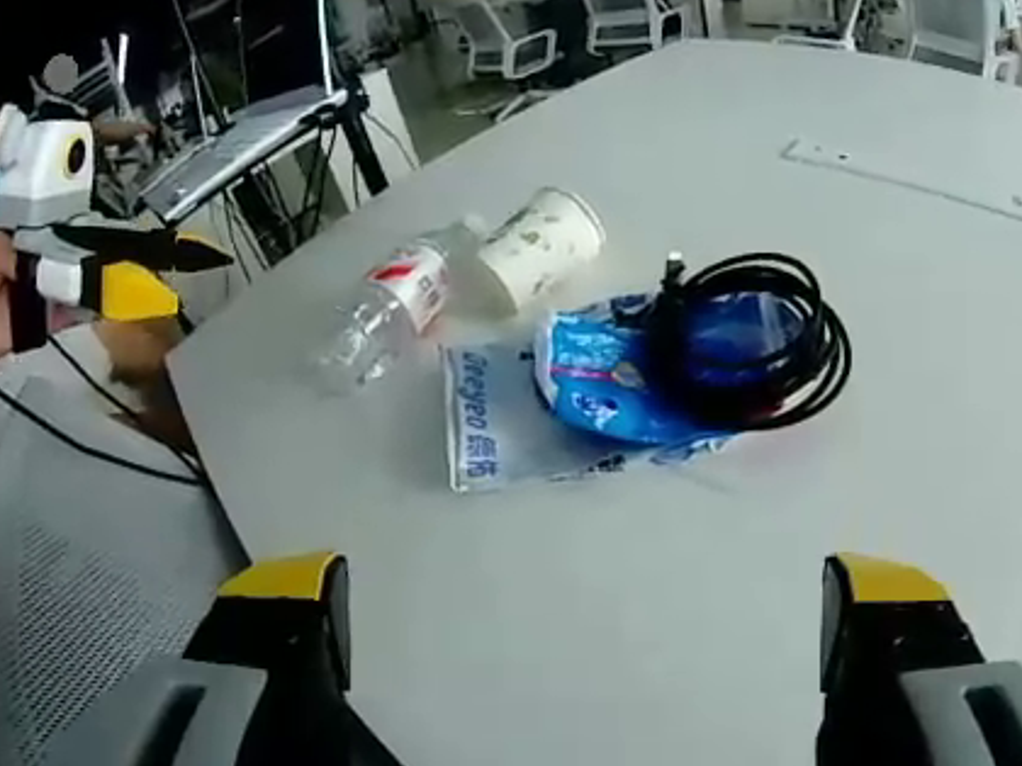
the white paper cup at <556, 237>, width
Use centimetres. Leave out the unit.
5.6
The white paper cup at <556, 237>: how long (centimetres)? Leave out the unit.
8.3
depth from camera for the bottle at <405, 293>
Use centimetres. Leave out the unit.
33.7
